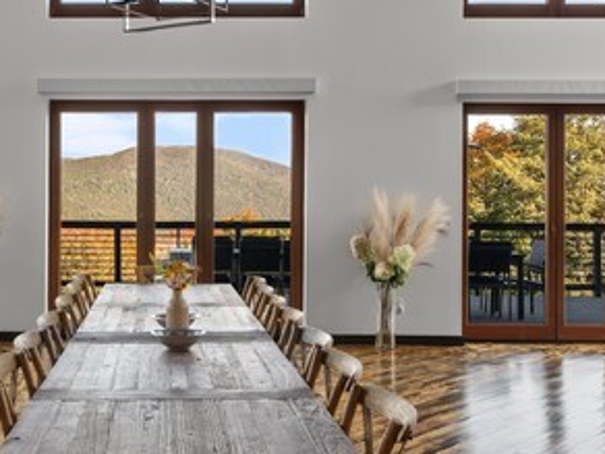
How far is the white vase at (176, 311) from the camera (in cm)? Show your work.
Opposite edges: (177, 286), (178, 331)
True size: about 17.4 cm
Size in the image = sqrt((178 - 177)^2 + (331 - 286)^2) = 45 px
Focal length: about 950 px
Depth = focal length * true size / size in the image = 950 * 17.4 / 45 = 367.3 cm
